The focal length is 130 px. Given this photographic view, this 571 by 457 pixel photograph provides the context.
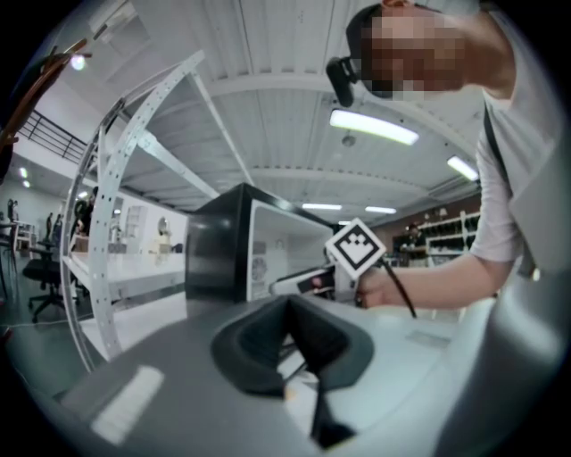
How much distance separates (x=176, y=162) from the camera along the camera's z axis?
0.381 m

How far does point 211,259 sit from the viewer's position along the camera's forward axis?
22.3cm

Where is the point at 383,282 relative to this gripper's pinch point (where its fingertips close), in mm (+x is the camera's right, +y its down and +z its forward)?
(142, 32, 64)

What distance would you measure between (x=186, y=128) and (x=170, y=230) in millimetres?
3536

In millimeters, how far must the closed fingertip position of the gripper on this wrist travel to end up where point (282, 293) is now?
112

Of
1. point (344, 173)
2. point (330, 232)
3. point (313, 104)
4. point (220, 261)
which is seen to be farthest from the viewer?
point (344, 173)

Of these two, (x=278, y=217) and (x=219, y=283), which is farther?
(x=278, y=217)

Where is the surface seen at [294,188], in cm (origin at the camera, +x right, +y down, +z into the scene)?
(22.6, -107.7, 359.6)

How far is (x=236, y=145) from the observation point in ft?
6.683

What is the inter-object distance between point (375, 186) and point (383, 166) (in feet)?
2.706

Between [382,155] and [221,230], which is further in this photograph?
[382,155]

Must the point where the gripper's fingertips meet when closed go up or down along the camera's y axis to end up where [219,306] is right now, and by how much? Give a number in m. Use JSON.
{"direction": "down", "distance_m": 0.078}

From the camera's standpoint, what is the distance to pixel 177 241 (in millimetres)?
3103

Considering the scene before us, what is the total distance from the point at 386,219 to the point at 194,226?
576.8 centimetres

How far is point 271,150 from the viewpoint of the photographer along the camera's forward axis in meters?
2.212

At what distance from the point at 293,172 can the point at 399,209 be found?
4.195 metres

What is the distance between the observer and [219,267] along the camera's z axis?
7.94 inches

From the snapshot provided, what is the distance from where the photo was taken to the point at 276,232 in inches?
21.17

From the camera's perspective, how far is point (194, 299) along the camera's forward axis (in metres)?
0.272

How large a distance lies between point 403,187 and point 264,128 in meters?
3.519

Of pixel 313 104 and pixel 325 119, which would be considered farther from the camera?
pixel 325 119

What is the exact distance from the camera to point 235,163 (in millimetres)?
1036

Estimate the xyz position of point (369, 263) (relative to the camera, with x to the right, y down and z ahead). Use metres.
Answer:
(0.114, 0.049, 0.164)

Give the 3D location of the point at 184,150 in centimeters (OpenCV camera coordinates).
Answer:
(-79.2, -60.2, 80.6)

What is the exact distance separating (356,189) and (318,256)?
353.4cm

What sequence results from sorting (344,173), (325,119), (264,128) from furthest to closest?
(344,173), (264,128), (325,119)

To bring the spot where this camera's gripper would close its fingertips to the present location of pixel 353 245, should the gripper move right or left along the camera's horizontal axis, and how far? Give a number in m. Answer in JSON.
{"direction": "right", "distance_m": 0.087}
